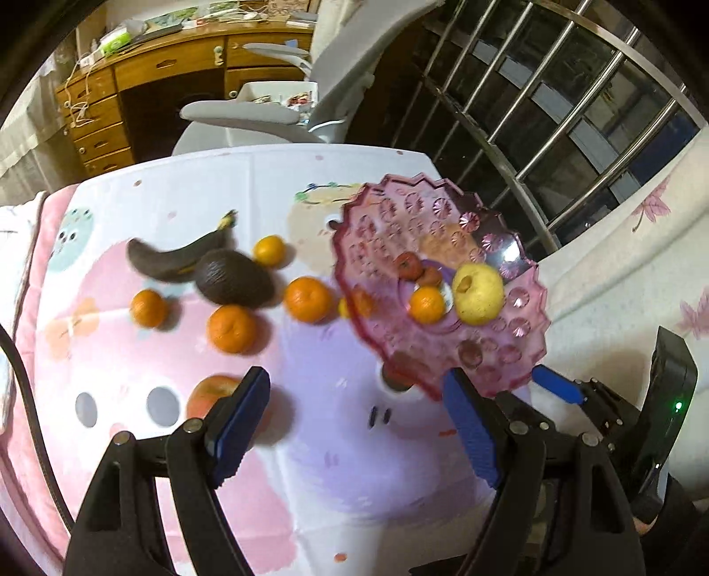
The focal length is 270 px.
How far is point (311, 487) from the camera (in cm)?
21.3
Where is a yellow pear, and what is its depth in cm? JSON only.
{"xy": [478, 290], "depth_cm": 27.1}
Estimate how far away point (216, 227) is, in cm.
29.5
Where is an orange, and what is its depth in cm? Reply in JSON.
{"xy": [309, 298], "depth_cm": 25.2}
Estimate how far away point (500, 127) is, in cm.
41.7
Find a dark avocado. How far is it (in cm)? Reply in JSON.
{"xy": [227, 277], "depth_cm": 22.9}
